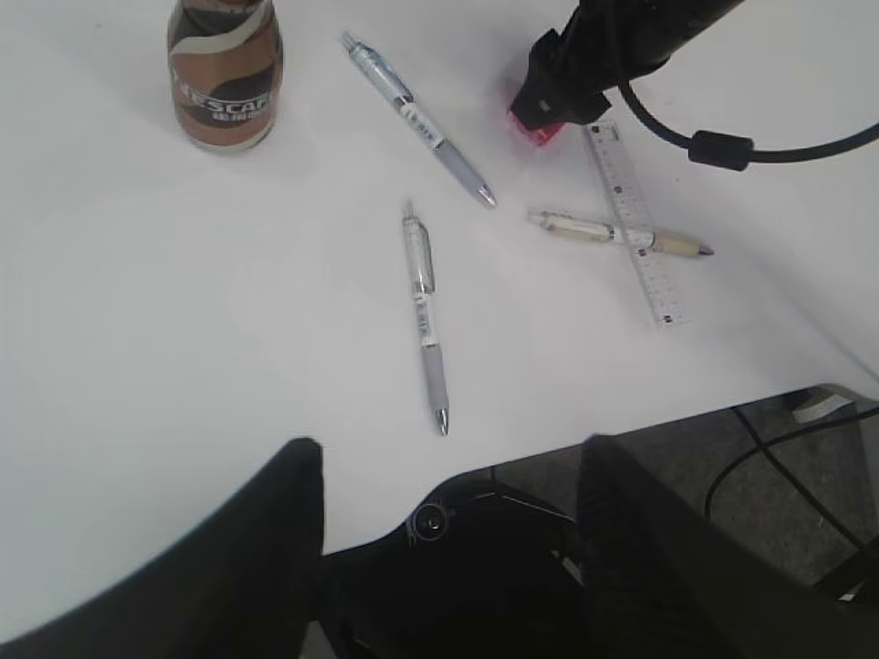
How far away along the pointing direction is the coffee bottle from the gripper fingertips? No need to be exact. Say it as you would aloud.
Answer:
twenty-three centimetres
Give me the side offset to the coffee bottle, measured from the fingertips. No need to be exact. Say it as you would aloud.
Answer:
left by ten centimetres
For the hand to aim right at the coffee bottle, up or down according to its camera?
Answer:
up
